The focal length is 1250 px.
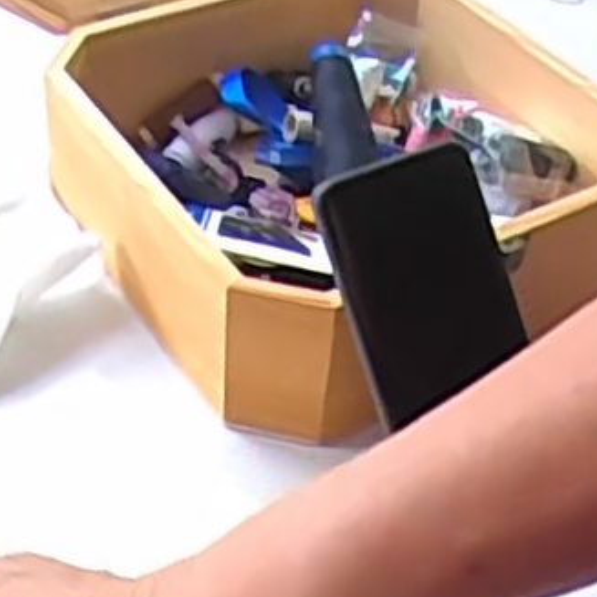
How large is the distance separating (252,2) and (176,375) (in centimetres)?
23.9

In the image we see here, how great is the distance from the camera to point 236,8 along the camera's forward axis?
702mm

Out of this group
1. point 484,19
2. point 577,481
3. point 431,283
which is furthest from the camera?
point 484,19

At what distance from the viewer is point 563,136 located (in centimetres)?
65.9

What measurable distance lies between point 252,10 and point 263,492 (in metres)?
0.293

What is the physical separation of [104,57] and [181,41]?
5.3cm

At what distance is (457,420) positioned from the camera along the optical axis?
29.4 cm

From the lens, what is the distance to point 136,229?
56.9cm

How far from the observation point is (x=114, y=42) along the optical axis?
0.662 metres

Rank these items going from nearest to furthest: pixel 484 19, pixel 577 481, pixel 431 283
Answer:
pixel 577 481 < pixel 431 283 < pixel 484 19

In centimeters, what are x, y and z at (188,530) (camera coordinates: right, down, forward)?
(-4.8, 10.1, 55.2)

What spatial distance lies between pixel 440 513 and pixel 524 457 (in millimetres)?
24

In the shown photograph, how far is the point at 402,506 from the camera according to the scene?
0.278 meters

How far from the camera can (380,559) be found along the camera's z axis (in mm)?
274

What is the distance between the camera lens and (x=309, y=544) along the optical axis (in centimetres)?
27.9

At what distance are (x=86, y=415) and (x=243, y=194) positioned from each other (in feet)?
0.533

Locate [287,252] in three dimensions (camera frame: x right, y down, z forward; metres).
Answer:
(-0.005, -0.022, 0.594)

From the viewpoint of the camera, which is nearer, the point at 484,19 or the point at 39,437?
the point at 39,437

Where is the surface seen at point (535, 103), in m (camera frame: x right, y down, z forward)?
(0.131, -0.108, 0.682)

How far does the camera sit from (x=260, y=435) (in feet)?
1.829

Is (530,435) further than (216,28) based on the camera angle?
No

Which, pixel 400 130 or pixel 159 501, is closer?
pixel 159 501
